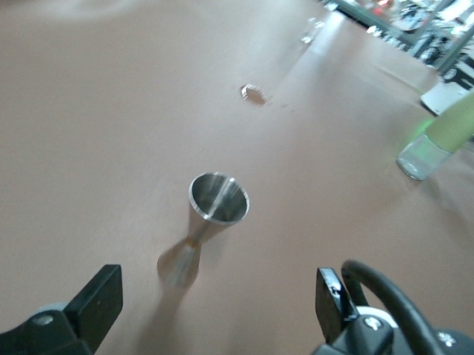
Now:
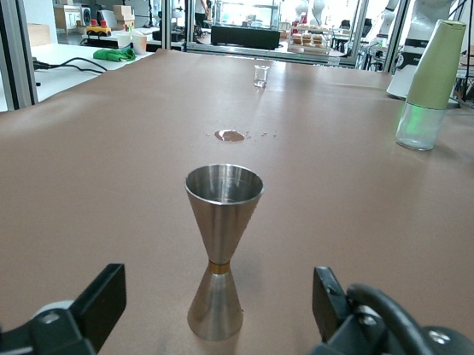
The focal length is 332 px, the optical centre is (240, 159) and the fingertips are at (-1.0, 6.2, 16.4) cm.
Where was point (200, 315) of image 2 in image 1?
[166, 265]
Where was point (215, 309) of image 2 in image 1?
[179, 267]
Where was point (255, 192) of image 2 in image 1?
[240, 212]
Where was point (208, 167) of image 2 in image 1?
[214, 176]
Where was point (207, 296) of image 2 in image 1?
[176, 256]
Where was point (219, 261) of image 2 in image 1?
[194, 240]
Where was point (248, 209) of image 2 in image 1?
[225, 226]
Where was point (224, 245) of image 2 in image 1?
[201, 236]
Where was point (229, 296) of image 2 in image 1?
[192, 263]
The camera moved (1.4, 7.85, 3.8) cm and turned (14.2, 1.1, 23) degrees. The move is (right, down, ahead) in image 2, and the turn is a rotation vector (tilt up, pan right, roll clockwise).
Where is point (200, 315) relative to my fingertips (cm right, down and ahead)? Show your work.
Match in image 1: (166, 265)
Lens distortion: small
Corrected for the turn = (166, 265) rotated by (-14.2, -1.1, -23) degrees = (221, 390)
Disparity in y = 390 - 315 = 75 px
Pixels from centre = 390 - 159 = 231 px
Depth = (focal length * move down - pixels from centre * move ahead) / disparity = (332 * 7.85 - 231 * 3.8) / 75 = (2606.2 - 877.8) / 75 = 1728.4 / 75 = 23.0 cm
Right of the camera = (x - centre x) * depth / focal length = (200 - 240) * 23.0 / 332 = -2.8 cm
Down from the camera = (y - centre y) * depth / focal length = (315 - 159) * 23.0 / 332 = 10.8 cm
Offset = (right, down, depth) - fingertips = (-2.8, 10.8, 23.0) - (-1.0, 6.2, 16.4) = (-1.8, 4.6, 6.6) cm
Between the fingers? no
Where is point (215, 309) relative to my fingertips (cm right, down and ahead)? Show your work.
Match in image 1: (179, 267)
Lens distortion: small
Corrected for the turn = (179, 267) rotated by (-14.2, -1.1, -23) degrees = (235, 386)
Disparity in y = 386 - 309 = 77 px
Pixels from centre = 386 - 159 = 227 px
Depth = (focal length * move down - pixels from centre * move ahead) / disparity = (332 * 7.85 - 227 * 3.8) / 77 = (2606.2 - 862.6) / 77 = 1743.6 / 77 = 22.6 cm
Right of the camera = (x - centre x) * depth / focal length = (215 - 240) * 22.6 / 332 = -1.7 cm
Down from the camera = (y - centre y) * depth / focal length = (309 - 159) * 22.6 / 332 = 10.2 cm
Offset = (right, down, depth) - fingertips = (-1.7, 10.2, 22.6) - (-1.0, 6.2, 16.4) = (-0.7, 4.0, 6.2) cm
Between the fingers? no
